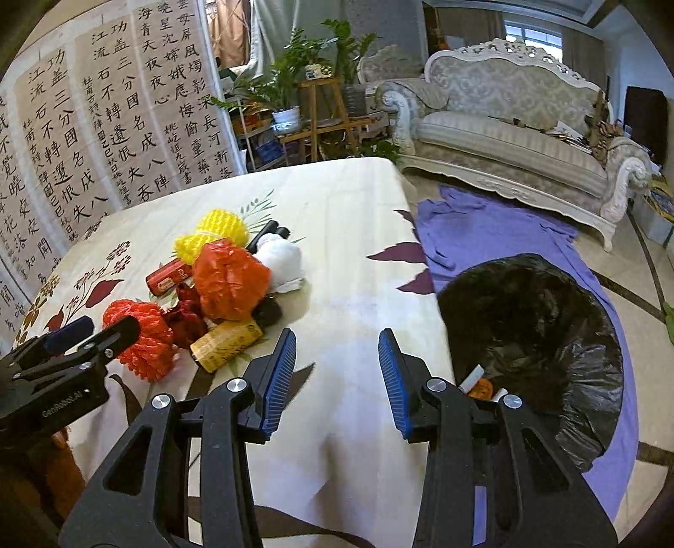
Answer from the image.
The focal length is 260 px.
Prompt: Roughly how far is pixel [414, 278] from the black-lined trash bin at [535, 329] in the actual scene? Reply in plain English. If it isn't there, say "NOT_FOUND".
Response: The estimated distance from the black-lined trash bin at [535, 329] to pixel [414, 278] is 24.7 cm.

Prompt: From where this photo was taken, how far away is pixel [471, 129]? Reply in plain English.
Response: As far as I can tell, pixel [471, 129] is 119.7 cm from the camera.

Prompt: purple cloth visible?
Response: yes

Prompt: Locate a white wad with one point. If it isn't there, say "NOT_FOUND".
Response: [279, 257]

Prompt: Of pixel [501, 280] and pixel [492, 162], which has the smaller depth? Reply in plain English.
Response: Weighing pixel [501, 280] against pixel [492, 162] for camera distance, the nearer is pixel [501, 280].

